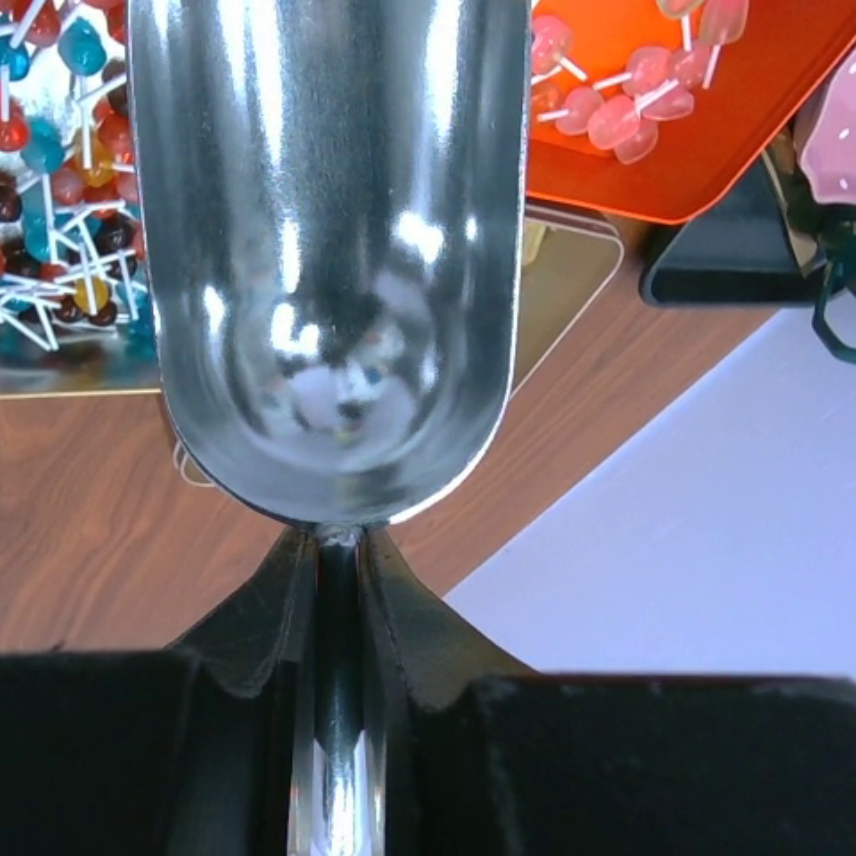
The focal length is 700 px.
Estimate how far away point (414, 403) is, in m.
0.122
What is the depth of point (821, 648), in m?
0.535
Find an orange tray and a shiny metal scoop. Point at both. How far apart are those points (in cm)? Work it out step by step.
Orange tray: at (798, 40), depth ≈ 29.5 cm
Shiny metal scoop: at (334, 150), depth ≈ 11.4 cm
Gap in the image plane ≈ 23.0 cm
Depth gap = 29.5 - 11.4 = 18.1 cm
Total distance = √(gap in the image plane² + depth gap²) = √(23.0² + 18.1²) = 29.3 cm
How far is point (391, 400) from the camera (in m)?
0.122
